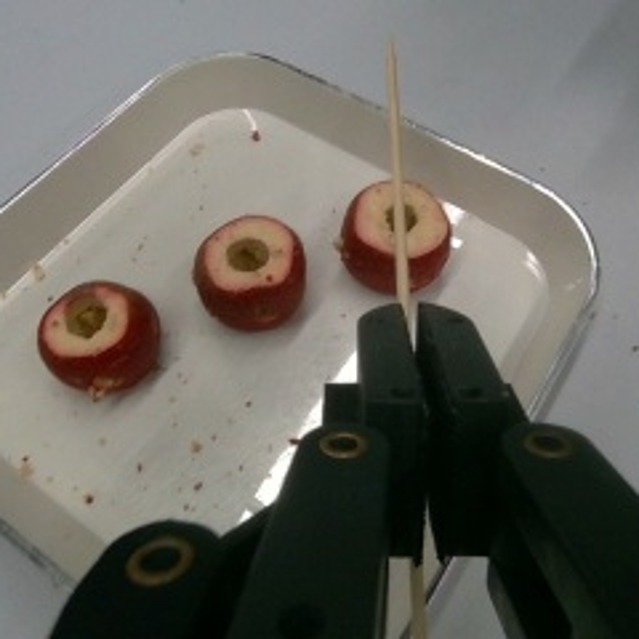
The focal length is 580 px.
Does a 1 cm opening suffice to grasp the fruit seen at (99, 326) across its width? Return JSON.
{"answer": false}
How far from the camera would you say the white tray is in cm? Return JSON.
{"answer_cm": 19.6}
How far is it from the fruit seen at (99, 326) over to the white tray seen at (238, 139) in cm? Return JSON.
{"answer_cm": 8.3}
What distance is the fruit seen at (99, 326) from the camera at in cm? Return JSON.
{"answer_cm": 14.9}
